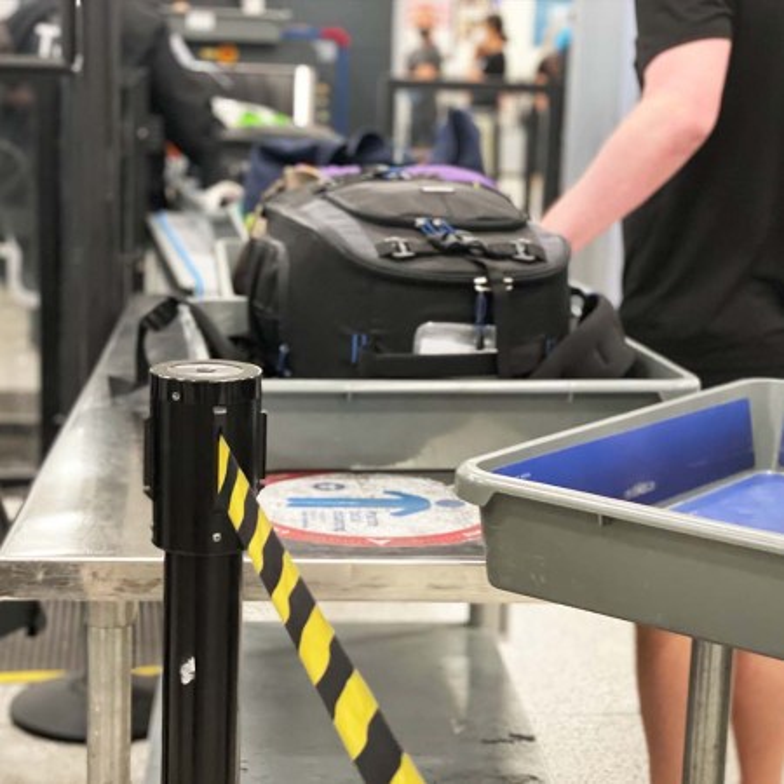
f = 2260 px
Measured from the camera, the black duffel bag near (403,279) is 90 in away.
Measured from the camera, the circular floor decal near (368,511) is 84 in away.
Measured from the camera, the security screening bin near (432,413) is 88 in away.
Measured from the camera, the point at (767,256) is 99 in away.
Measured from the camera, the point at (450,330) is 91 in away.
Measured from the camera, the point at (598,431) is 78 in away.
